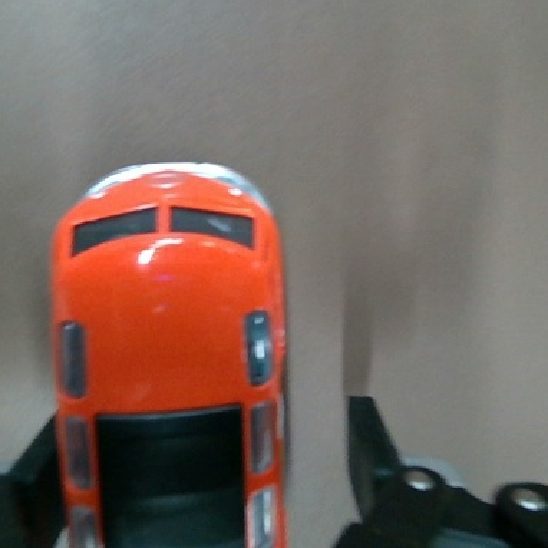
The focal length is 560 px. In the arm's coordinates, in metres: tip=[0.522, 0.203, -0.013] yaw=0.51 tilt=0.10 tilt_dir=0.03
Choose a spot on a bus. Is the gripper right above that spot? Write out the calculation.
Bus: at (167, 319)
Going straight down, the gripper lands at: (220, 420)
Offset right in the picture ≈ -0.010 m
Offset up in the picture ≈ 0.048 m
Picture right, in the arm's axes = (cos(yaw), sin(yaw)) = (cos(0.51), sin(0.51)) = (0.873, 0.488)
Picture up, in the arm's axes = (-sin(yaw), cos(yaw)) = (-0.488, 0.873)
Move = offset right · picture right + offset up · picture up = -0.010 · (0.873, 0.488) + 0.048 · (-0.488, 0.873) = (-0.032, 0.037) m
Target = tip + move = (0.522, 0.203) + (-0.032, 0.037) = (0.490, 0.240) m
Distance to move = √((-0.032)² + 0.037²) = 0.049 m
Lined up (within 0.02 m)? 0.049 ≥ 0.02, so no
